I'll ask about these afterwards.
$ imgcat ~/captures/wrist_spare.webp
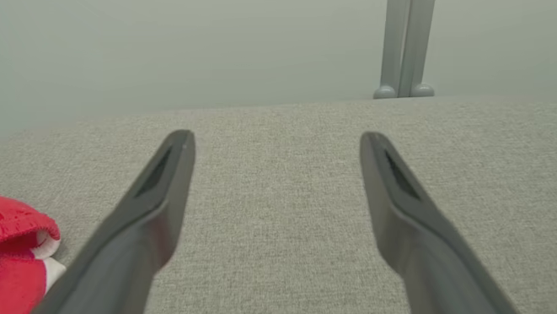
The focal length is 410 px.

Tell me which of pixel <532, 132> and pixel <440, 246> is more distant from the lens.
pixel <532, 132>

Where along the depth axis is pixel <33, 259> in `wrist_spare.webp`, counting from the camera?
24.0 centimetres

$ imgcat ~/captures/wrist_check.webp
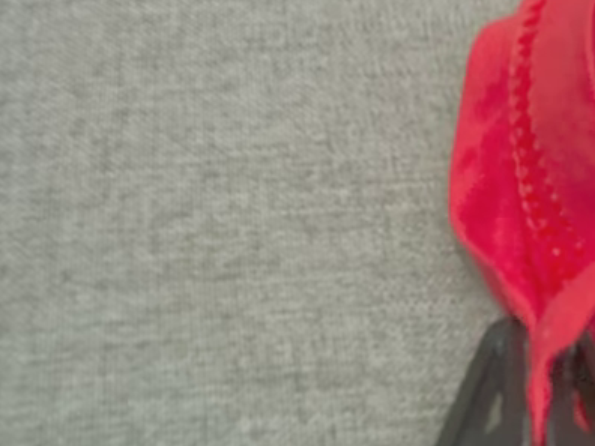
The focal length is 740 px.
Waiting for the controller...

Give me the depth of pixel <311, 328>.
9.6 centimetres

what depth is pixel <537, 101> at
9.6 centimetres

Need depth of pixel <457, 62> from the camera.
11.5 centimetres

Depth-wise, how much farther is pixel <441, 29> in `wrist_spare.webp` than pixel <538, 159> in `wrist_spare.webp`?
35.7 centimetres

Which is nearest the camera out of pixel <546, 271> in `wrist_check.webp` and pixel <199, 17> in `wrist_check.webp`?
pixel <546, 271> in `wrist_check.webp`

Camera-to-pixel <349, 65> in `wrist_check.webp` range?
11.8 centimetres

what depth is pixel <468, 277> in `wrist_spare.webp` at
7.0 centimetres

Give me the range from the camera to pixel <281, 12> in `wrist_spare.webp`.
64.9 centimetres

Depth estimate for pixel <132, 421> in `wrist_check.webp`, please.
9.5 centimetres

